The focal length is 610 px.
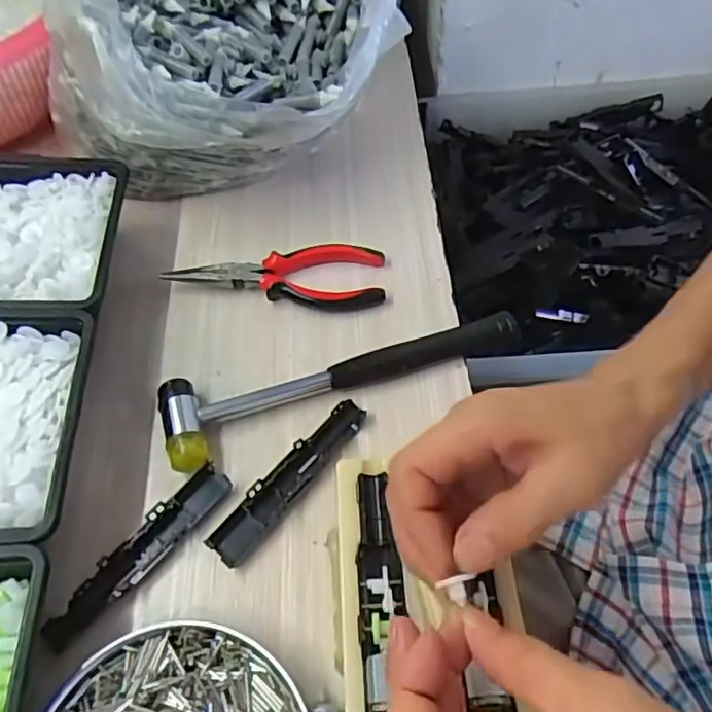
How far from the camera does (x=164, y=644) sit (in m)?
0.30

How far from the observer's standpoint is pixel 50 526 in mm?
308

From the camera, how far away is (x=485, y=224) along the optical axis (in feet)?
2.10

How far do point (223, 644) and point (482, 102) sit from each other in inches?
24.39

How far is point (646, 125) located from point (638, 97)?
0.110ft

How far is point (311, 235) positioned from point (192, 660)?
0.33 meters

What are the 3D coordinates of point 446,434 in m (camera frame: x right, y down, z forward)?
(0.038, 0.033, 0.259)

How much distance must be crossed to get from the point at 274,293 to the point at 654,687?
333mm

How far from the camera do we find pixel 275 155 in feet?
1.51

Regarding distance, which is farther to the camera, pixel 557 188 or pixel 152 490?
pixel 557 188

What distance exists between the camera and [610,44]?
0.65m

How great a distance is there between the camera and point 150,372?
0.42 meters

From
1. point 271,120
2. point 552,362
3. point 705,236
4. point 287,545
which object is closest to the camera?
point 287,545

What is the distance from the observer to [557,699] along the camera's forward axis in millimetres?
210

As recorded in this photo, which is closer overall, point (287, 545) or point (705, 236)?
point (287, 545)

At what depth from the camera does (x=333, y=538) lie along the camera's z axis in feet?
1.15

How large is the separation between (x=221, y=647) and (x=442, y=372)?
0.692 feet

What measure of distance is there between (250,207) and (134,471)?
0.24m

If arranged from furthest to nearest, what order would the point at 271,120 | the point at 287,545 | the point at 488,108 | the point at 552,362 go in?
the point at 488,108 > the point at 552,362 > the point at 271,120 > the point at 287,545

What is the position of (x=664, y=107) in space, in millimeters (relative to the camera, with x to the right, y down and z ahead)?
(351, -284, 688)

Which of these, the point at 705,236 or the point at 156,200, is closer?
the point at 156,200

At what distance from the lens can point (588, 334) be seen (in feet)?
1.93

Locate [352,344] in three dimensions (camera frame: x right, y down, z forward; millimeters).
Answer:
(-3, -9, 412)
